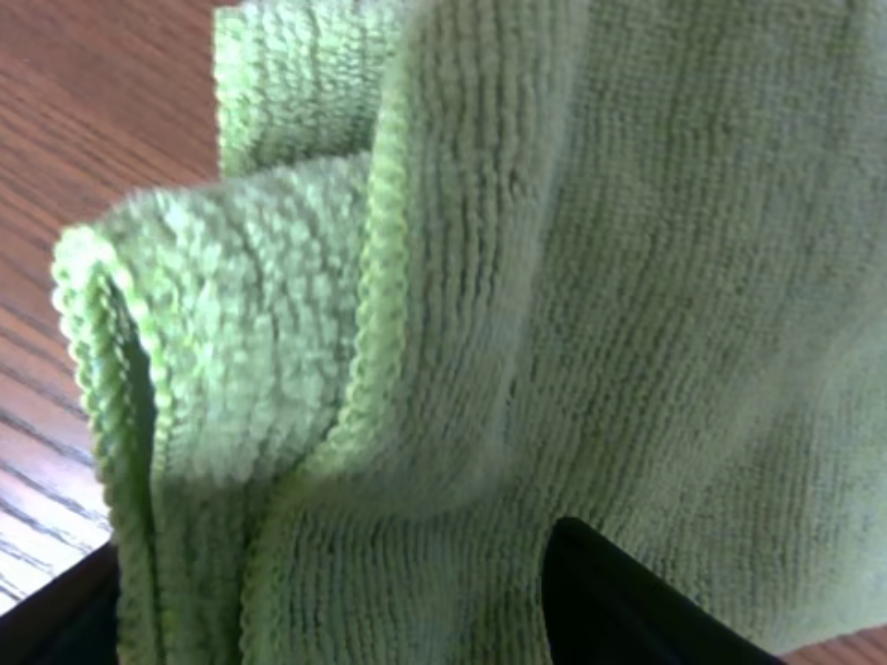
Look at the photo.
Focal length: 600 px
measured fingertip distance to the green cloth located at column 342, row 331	0.041 m
